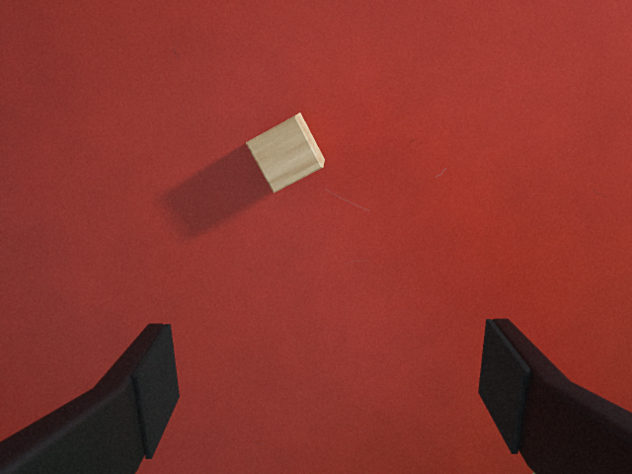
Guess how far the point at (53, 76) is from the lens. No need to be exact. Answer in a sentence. Looking through the camera, the point at (53, 76) is about 12 in away.
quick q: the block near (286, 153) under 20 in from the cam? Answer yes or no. yes
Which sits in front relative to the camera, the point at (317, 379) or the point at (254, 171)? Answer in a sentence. When the point at (317, 379) and the point at (254, 171) are compared by distance to the camera, the closer is the point at (254, 171).
